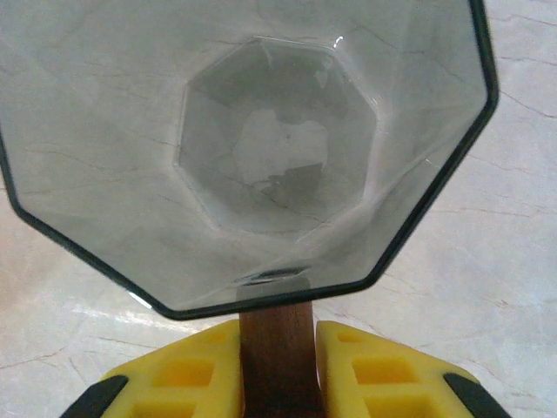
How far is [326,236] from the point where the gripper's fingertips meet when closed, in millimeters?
68

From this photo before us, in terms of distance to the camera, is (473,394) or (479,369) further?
(479,369)

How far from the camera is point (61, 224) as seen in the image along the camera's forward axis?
0.162 m

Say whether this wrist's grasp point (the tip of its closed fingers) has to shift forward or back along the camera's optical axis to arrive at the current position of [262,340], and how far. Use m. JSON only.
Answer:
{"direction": "back", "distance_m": 0.018}

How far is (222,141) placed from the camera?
0.150 meters

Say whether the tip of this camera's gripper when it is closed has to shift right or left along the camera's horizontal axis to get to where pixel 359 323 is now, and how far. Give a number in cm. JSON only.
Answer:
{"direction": "right", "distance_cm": 3.7}

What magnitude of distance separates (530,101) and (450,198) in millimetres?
52

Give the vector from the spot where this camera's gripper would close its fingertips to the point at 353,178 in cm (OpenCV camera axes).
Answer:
(3.3, -4.9, 5.6)

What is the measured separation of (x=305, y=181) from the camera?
15.0 cm

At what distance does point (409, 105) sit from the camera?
0.147 meters

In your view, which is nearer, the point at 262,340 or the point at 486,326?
the point at 262,340

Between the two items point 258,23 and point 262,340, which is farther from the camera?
point 258,23

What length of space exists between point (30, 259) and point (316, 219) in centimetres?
13.3

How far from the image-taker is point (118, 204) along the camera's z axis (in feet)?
0.519

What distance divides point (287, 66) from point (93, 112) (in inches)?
3.48

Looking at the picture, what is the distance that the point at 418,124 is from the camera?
147mm

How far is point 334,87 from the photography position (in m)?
0.147

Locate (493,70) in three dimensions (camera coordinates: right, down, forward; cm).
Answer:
(9.3, -6.0, 14.4)

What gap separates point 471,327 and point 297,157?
0.356 feet

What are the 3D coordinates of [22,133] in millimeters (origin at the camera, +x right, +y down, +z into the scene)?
(-114, -35, 154)

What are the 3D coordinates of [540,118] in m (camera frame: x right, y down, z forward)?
(0.113, -0.039, 0.144)

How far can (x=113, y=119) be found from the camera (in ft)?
0.497

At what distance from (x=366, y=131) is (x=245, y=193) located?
0.194 ft

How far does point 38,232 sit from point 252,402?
13.6 centimetres

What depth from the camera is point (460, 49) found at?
0.471 ft
